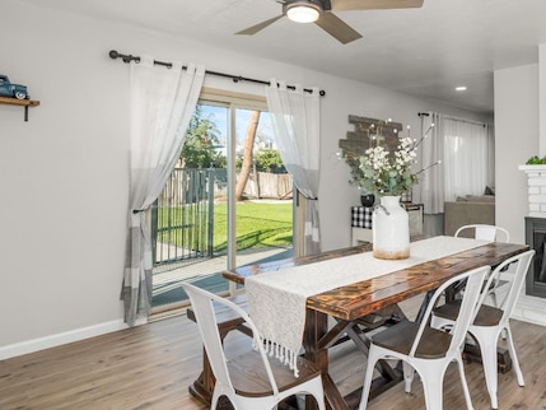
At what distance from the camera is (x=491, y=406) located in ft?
7.79

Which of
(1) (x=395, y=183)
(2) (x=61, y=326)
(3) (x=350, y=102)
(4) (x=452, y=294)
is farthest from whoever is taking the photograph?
(3) (x=350, y=102)

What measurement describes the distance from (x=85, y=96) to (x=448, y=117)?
5990 mm

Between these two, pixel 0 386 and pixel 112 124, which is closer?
pixel 0 386

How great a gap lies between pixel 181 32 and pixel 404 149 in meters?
2.35

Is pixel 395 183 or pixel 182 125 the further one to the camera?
pixel 182 125

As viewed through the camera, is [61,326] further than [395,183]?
Yes

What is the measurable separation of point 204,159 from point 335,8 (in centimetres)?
246

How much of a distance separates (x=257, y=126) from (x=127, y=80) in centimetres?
145

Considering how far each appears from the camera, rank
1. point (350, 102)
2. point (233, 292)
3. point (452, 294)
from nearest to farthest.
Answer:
1. point (452, 294)
2. point (233, 292)
3. point (350, 102)

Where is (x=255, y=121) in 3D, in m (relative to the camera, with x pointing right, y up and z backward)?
(-0.18, 0.91, -4.68)

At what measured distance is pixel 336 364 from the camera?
9.77 feet

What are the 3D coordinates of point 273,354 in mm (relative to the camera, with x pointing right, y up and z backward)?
(9, -693, -2097)

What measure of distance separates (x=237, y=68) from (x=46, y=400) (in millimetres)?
3155

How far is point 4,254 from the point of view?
3323 millimetres

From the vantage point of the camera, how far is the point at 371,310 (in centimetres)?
182

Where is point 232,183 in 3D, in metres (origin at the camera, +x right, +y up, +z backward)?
(-0.41, 0.23, -4.54)

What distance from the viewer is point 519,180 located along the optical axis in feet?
15.4

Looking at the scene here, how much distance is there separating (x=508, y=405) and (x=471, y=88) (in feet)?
15.5

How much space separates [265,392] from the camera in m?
1.79

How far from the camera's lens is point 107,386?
2.89 m

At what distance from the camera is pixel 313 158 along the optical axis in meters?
5.08

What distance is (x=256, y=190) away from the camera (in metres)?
4.78
